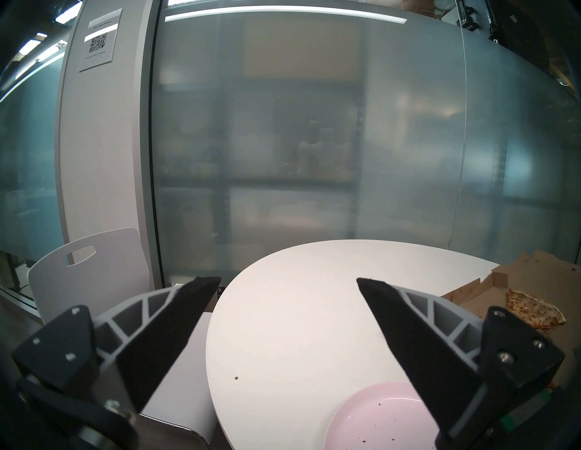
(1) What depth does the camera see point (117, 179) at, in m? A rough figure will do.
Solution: 0.87 metres
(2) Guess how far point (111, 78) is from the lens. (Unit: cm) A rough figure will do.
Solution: 77 centimetres
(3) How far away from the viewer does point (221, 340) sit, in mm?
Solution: 345 millimetres
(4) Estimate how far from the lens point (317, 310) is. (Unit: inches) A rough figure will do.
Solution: 17 inches
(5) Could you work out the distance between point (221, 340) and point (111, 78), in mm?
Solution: 1128 millimetres
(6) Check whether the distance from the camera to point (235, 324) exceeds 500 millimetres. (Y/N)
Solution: N
